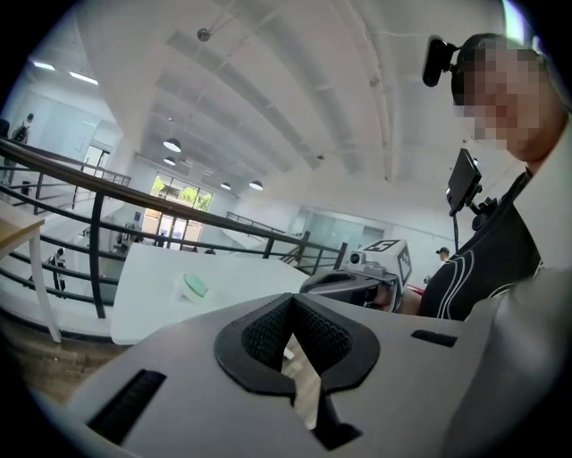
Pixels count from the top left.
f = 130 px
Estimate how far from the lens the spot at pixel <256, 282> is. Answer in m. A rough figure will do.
~0.76 metres
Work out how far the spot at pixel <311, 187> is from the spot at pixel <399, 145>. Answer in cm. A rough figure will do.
~331 centimetres
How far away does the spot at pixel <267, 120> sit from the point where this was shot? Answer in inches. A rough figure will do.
~124 inches
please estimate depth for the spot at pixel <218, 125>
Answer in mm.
~3722 millimetres
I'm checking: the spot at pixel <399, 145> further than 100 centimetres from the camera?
yes
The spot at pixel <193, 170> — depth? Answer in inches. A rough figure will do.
~226 inches
